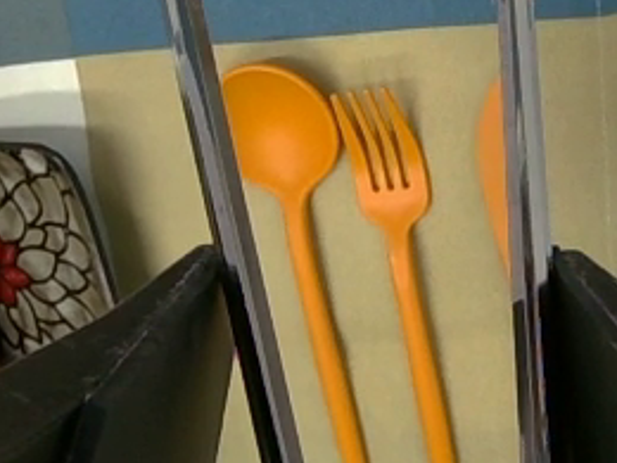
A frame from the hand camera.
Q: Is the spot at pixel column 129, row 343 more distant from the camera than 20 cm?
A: no
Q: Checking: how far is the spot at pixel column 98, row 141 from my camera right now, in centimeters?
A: 31.0 cm
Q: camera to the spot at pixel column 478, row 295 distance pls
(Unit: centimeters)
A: 28.9 cm
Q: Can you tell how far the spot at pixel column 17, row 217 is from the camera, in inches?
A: 12.5 in
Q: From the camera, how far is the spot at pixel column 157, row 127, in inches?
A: 11.9 in
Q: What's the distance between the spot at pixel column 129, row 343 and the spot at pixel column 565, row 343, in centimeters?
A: 5.5 cm
